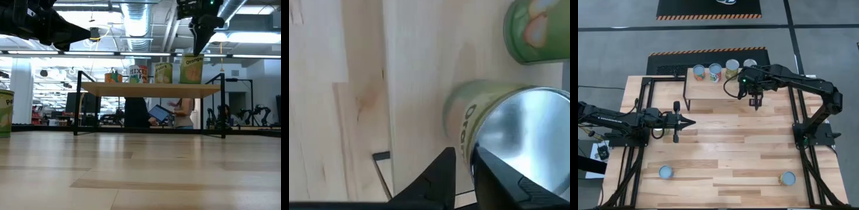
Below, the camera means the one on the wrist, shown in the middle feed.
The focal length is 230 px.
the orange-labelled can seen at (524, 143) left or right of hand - Right.
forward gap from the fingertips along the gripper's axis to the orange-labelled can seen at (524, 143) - 1.9 centimeters.
